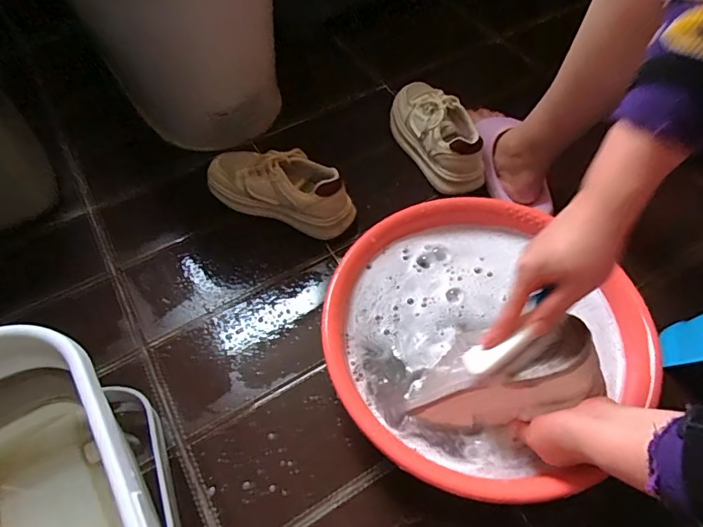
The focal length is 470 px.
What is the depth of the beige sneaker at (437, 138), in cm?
79.0
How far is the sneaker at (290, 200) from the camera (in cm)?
73.8
